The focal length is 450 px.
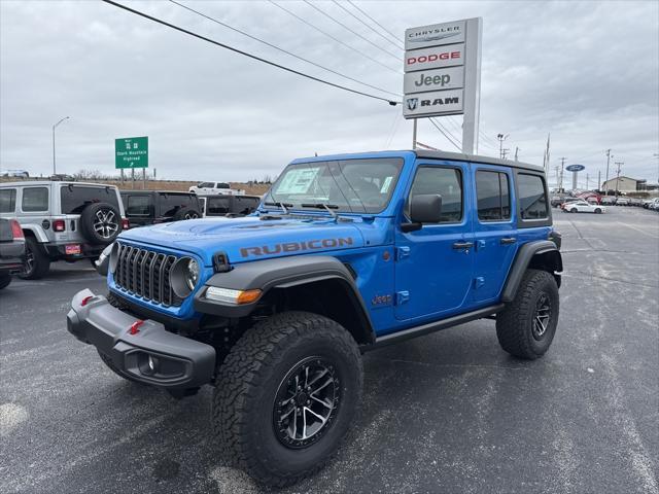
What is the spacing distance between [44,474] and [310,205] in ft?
7.81

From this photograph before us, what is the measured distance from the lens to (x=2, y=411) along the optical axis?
10.7ft

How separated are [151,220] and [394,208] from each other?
9.44 meters

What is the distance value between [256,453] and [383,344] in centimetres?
116

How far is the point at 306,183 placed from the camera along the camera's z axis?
3.79m

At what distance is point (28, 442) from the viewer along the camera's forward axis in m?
2.86

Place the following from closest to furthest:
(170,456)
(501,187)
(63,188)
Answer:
(170,456) < (501,187) < (63,188)

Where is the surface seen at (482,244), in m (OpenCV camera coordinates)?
(1.27, -0.02, 3.75)

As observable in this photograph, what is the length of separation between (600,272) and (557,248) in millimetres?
6250

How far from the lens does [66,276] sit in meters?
8.82

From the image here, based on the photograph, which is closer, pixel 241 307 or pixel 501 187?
pixel 241 307

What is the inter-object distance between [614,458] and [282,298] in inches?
88.9

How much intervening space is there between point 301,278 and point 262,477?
41.0 inches

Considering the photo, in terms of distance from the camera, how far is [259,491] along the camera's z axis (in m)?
2.43

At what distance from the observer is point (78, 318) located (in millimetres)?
2871

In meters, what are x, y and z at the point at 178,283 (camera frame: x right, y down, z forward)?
(-0.83, 0.20, 2.49)

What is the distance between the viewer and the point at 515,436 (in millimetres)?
3016

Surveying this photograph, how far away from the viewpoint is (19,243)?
22.4ft

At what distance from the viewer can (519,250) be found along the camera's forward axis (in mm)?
4254

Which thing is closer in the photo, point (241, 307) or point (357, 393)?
point (241, 307)

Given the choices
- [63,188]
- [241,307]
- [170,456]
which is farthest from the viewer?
[63,188]

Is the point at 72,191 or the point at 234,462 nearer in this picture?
the point at 234,462

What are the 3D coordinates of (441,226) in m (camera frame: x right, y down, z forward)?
(0.84, -0.15, 3.39)
